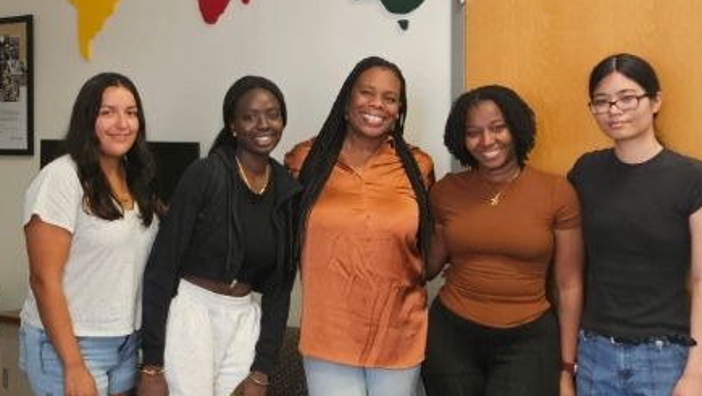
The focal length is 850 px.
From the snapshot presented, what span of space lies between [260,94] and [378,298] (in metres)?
0.58

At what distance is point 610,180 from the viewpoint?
2029 millimetres

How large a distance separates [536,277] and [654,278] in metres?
0.29

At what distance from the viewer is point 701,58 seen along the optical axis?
6.98 ft

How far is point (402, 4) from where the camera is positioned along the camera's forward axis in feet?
8.58

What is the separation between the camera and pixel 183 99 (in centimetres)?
316

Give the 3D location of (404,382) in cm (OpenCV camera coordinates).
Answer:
(13, 46, 213)

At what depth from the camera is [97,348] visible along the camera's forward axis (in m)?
2.04

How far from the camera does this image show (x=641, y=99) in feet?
6.49

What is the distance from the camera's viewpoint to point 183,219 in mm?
1975

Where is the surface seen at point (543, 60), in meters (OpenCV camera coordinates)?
(0.54, -0.39, 2.35)

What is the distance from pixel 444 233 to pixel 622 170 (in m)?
0.48

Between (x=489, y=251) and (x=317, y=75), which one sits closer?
(x=489, y=251)

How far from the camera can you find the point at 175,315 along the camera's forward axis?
6.53 feet

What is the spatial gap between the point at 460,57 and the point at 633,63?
610 millimetres

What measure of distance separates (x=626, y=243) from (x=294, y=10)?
144 cm

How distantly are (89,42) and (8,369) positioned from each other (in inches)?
50.7

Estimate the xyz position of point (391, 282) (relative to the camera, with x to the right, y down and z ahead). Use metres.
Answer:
(0.10, 0.21, 2.13)

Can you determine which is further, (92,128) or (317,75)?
(317,75)

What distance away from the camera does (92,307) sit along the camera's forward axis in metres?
2.03
